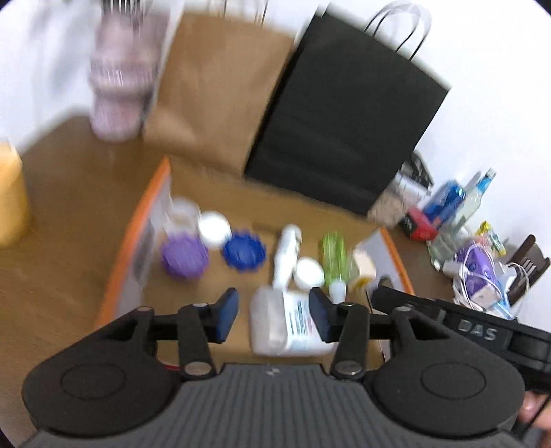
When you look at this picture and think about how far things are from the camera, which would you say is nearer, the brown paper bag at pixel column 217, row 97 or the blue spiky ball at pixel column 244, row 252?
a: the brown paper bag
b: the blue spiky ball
b
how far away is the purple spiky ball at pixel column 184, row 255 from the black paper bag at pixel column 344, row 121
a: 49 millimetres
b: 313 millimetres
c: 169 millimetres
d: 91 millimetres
b
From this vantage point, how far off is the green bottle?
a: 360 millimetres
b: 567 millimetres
a
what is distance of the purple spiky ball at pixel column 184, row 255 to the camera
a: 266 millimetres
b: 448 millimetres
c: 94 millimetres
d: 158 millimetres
a
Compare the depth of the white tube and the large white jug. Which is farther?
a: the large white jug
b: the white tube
b
